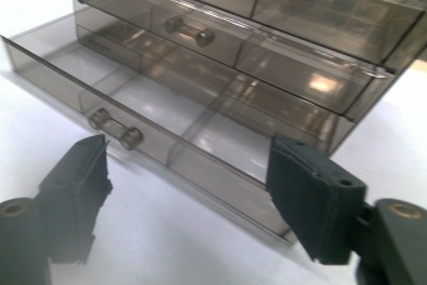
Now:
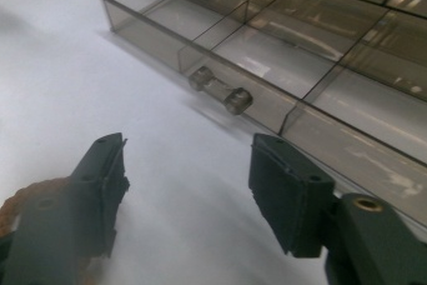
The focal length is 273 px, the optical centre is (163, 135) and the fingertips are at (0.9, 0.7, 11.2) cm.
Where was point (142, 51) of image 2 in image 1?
[45, 93]
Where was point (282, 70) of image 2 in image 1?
[169, 113]
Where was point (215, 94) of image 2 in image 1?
[112, 132]
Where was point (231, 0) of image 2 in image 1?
[128, 53]
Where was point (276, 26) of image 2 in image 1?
[166, 77]
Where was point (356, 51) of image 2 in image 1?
[222, 99]
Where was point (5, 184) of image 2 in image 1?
out of view
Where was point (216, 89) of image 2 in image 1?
[113, 128]
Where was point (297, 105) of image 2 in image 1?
[178, 142]
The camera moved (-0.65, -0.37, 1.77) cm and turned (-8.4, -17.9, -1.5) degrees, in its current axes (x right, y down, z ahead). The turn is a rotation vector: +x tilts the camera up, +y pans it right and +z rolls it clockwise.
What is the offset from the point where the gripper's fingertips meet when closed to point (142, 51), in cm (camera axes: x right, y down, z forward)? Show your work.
Match in image 1: (45, 93)
Lens distortion: small
Without the rotation = (45, 93) rotated by (8.4, 17.9, 1.5) degrees = (136, 54)
Parallax in x = 136 - 142 = -6 px, too small to triangulate
Depth by eye ≈ 19.1 cm
Right of the camera = (x - centre x) * depth / focal length = (142 - 163) * 19.1 / 273 = -1.5 cm
Down from the camera = (y - centre y) * depth / focal length = (51 - 135) * 19.1 / 273 = -5.9 cm
From the fingertips = (right, down, depth) - fingertips = (-1.5, -5.9, 19.1) - (0.9, 0.7, 11.2) = (-2.4, -6.6, 7.9) cm
Between the fingers? no
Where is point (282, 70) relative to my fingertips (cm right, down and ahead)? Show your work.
Match in image 1: (169, 113)
Lens distortion: small, but the parallax is too slight for a reliable depth
Depth by eye ≈ 16.6 cm
Right of the camera = (x - centre x) * depth / focal length = (282 - 163) * 16.6 / 273 = 7.2 cm
Down from the camera = (y - centre y) * depth / focal length = (70 - 135) * 16.6 / 273 = -4.0 cm
From the fingertips = (right, down, depth) - fingertips = (7.2, -4.0, 16.6) - (0.9, 0.7, 11.2) = (6.3, -4.7, 5.4) cm
Between the fingers? no
